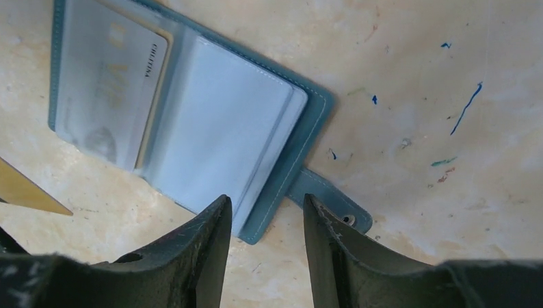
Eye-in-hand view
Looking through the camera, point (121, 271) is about 1.6 inches away.
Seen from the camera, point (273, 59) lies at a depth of 5.7 inches.
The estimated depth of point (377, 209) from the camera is 6.2 inches.
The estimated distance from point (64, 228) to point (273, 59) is 8.7 inches.
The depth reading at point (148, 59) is 6.0 inches.
